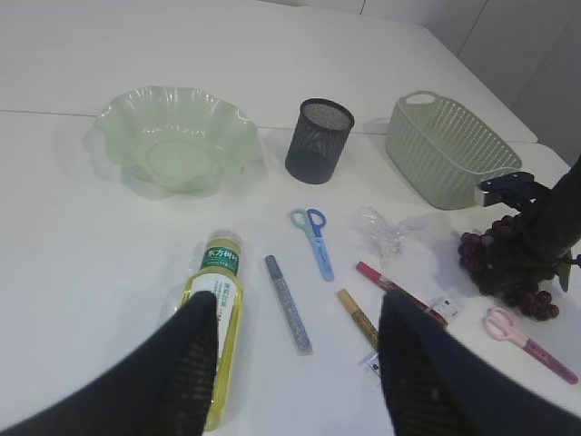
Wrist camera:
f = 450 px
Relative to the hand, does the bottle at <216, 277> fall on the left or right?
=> left
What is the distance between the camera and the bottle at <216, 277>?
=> about 0.447m
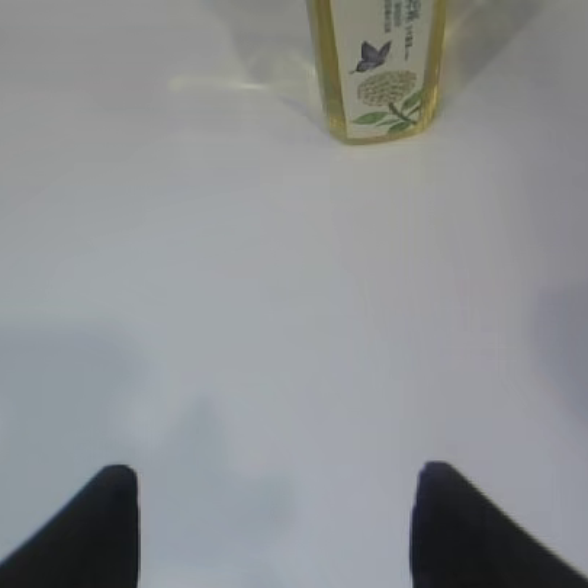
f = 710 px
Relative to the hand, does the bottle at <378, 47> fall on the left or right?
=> right
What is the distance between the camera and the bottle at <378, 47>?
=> about 0.325m
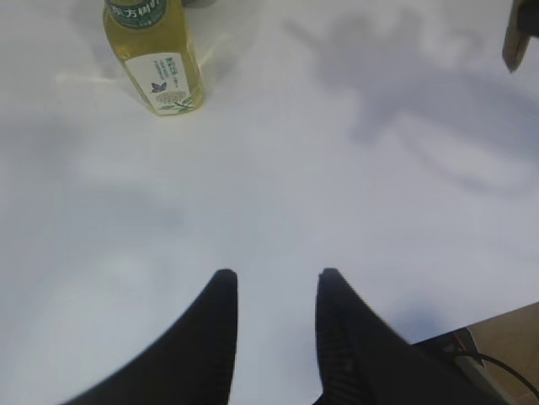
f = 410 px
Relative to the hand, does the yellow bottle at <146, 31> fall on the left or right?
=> left
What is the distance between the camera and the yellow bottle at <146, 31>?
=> about 0.307m
